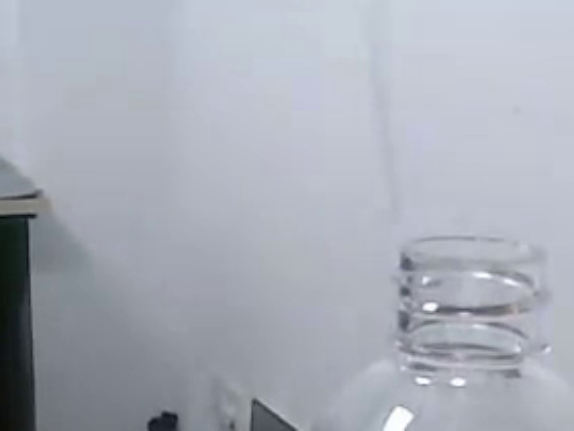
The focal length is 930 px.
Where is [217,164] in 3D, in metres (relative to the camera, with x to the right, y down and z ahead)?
(-0.115, -0.084, 1.592)

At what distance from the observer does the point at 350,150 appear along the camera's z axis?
1.21m

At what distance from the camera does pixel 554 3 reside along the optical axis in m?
0.86

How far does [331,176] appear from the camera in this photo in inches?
49.83

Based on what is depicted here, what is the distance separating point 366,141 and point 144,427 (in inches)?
38.73

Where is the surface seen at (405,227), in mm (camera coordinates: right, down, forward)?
(143, 14, 1118)

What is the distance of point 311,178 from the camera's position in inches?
51.69

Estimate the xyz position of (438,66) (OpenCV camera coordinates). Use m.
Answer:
(0.166, -0.164, 1.026)

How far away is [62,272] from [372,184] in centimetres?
83.6

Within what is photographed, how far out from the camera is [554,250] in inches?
34.89

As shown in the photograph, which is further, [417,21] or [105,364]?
[105,364]

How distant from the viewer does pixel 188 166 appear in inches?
66.31

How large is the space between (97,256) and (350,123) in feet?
2.54

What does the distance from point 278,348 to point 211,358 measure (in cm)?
28.4

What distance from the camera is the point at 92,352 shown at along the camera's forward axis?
1.85 metres

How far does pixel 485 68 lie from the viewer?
95.6 centimetres

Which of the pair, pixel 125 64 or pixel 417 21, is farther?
pixel 125 64

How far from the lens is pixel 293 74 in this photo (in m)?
1.32

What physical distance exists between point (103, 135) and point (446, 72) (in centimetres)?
90.5

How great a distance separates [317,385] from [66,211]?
63.5cm
